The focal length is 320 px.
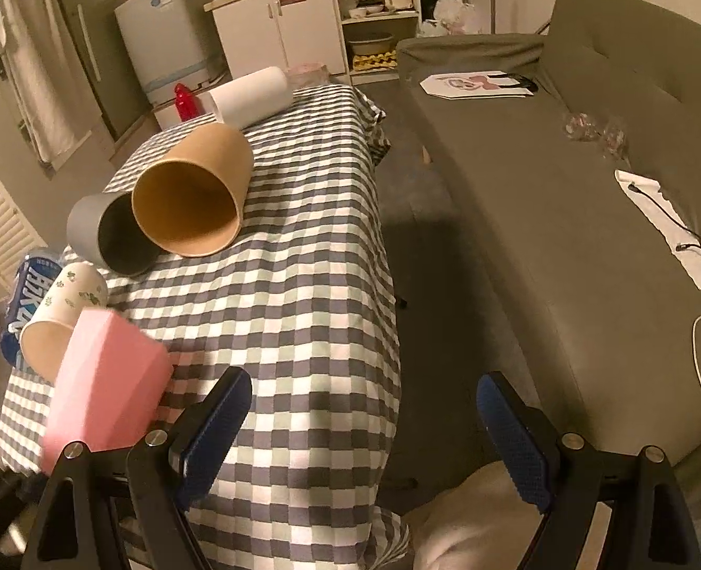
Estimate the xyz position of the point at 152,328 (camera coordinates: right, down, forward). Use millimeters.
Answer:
(-143, 31, 202)

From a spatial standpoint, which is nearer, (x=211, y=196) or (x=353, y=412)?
(x=353, y=412)

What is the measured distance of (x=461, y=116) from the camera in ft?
2.37

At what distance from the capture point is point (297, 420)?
14.7cm

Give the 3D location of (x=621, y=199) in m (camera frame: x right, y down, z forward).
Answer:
(0.543, -0.174, 0.468)

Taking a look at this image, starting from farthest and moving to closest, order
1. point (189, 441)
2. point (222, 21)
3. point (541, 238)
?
point (222, 21), point (541, 238), point (189, 441)

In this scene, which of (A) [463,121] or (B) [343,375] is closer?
(B) [343,375]

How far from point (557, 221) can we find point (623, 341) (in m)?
0.24

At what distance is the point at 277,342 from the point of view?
177 millimetres

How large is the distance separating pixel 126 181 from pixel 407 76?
3.084ft

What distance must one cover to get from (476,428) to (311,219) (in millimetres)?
575

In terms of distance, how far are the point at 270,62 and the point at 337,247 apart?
1933mm

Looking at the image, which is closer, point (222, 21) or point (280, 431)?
point (280, 431)

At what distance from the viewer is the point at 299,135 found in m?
0.33

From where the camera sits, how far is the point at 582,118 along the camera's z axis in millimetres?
556

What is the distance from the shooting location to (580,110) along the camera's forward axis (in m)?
0.66

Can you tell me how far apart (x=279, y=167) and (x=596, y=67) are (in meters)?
0.92

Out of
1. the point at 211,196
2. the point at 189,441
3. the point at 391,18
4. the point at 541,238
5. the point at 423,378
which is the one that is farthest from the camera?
the point at 391,18

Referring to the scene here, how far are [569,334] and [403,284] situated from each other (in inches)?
20.13

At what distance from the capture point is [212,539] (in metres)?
0.11

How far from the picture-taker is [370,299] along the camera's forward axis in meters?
0.20

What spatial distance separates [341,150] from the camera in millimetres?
294

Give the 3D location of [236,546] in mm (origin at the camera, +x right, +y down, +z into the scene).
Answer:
(-57, 126, 112)
